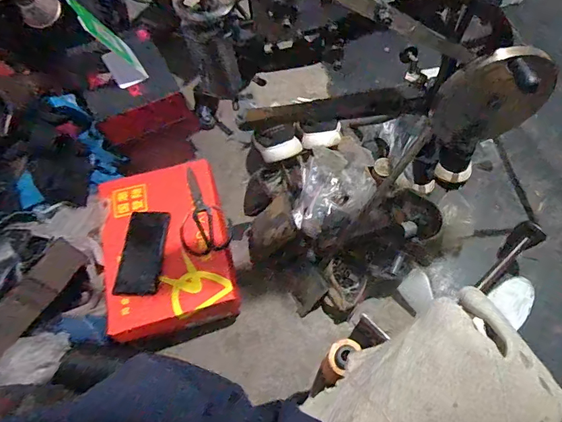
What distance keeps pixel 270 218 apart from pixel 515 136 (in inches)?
24.74

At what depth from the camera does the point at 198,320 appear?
30.06 inches

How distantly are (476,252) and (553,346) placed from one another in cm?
23.8

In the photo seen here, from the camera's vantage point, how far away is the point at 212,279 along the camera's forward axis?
2.435 ft

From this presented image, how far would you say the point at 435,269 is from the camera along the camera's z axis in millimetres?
856

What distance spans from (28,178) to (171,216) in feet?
0.782

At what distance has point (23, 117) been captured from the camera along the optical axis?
766 millimetres

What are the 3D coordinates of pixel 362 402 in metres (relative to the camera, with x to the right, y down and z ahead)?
(0.082, 0.189, 0.411)

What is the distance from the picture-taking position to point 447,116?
0.864 metres

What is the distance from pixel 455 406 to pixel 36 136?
30.02 inches

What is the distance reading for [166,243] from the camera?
0.781m

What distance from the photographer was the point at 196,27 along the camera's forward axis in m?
0.407

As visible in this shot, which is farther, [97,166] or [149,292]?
[97,166]

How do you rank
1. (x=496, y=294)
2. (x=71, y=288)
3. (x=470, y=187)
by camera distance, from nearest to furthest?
(x=71, y=288) → (x=496, y=294) → (x=470, y=187)

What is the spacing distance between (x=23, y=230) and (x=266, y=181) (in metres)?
0.415

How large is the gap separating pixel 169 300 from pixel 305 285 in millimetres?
247

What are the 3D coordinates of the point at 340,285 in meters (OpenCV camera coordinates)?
(0.119, 0.143, 0.804)

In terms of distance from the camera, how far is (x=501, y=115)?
0.893 metres

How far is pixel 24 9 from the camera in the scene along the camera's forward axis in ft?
2.731

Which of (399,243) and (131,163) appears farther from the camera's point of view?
(131,163)

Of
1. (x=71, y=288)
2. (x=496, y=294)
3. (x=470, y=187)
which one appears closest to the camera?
(x=71, y=288)

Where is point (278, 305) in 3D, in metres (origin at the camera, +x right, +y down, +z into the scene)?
(0.001, 0.183, 0.837)

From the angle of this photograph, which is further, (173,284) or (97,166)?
(97,166)
